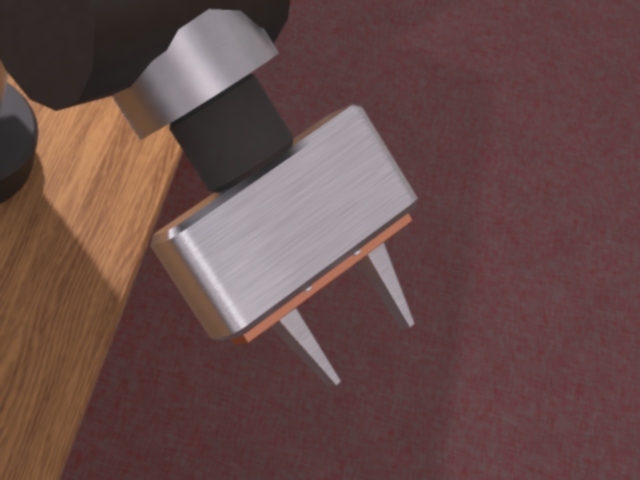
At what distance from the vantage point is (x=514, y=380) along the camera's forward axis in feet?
6.97

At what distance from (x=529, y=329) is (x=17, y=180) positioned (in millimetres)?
1228

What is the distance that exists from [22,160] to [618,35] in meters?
1.92

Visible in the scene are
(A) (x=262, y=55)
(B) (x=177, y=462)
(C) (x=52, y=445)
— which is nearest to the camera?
(A) (x=262, y=55)

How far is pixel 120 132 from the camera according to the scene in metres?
1.21

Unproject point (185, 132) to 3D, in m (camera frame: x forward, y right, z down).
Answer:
(0.754, -0.067, -0.053)

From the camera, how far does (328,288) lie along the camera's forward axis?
2.15 meters

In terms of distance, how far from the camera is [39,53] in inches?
28.91

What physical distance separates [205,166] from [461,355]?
4.631 ft

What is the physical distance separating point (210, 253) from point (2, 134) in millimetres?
425

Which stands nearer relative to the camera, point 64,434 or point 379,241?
point 379,241

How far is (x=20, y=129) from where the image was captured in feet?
3.69

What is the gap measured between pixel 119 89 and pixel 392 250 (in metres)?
1.53

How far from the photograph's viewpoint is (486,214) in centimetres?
236.1

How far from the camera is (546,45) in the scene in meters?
2.74

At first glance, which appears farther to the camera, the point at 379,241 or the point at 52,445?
the point at 52,445

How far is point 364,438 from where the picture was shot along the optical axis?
1977 mm

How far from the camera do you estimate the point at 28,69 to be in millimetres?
748

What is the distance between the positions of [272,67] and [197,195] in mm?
354

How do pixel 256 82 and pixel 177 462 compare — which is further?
pixel 177 462

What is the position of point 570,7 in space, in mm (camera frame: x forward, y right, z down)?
(2850, 471, -437)

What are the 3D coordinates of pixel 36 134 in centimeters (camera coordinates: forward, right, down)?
(112.9, -21.1, -7.9)

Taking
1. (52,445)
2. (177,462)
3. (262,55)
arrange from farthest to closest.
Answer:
(177,462), (52,445), (262,55)
